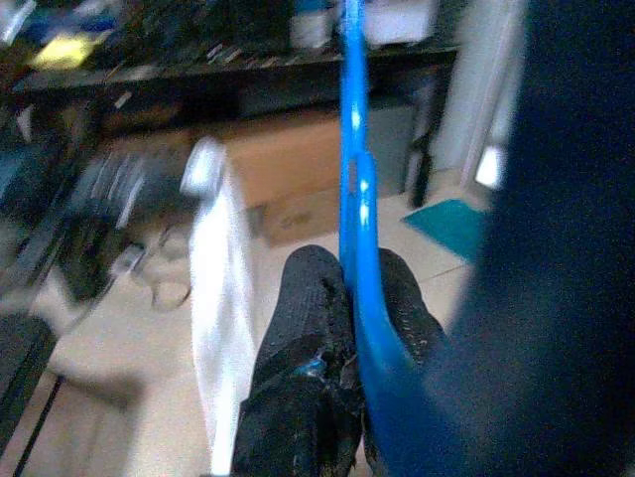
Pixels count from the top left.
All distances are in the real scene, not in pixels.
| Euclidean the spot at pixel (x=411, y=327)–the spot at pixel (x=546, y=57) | 6.7 cm |
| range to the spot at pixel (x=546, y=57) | 8.8 cm |
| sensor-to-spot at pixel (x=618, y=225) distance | 5.1 cm |
